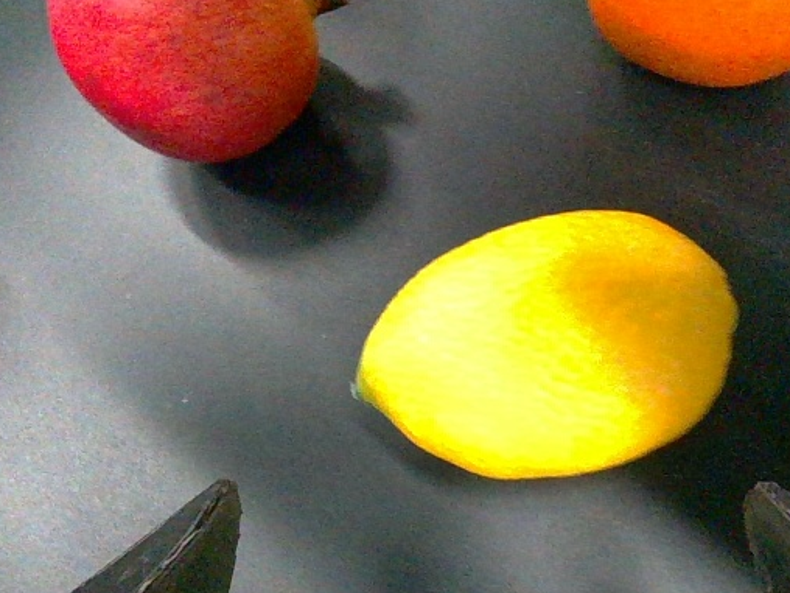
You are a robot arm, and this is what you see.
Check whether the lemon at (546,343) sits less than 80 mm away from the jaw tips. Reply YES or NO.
YES

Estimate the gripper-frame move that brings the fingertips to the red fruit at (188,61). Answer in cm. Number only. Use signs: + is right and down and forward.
-7.4, -5.8, 10.4

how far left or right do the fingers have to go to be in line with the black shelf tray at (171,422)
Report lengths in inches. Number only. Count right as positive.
-3.5

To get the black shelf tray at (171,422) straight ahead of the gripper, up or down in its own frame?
down

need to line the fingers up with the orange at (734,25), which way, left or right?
right

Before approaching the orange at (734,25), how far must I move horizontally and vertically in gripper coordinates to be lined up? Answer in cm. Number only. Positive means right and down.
6.8, -6.6

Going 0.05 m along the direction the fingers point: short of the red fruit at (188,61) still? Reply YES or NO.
YES

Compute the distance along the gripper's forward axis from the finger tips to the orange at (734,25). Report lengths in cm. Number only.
10.3

